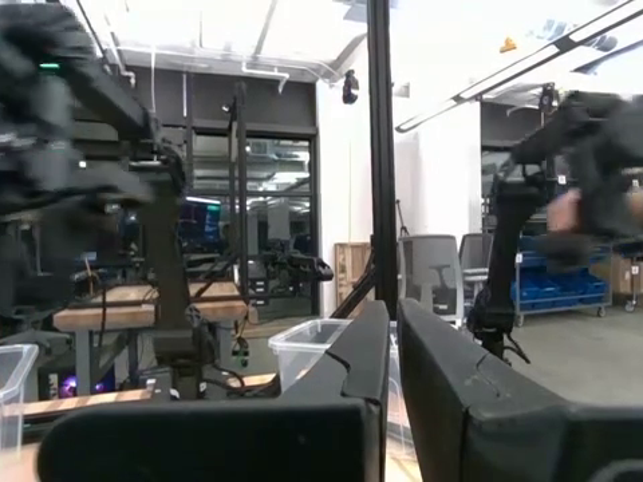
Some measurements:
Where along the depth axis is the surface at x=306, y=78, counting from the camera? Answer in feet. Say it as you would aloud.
Fifteen feet.

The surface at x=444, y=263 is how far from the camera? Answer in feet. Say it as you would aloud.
Eleven feet.

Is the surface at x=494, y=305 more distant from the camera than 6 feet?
No.

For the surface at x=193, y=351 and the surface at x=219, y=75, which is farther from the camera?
The surface at x=219, y=75.

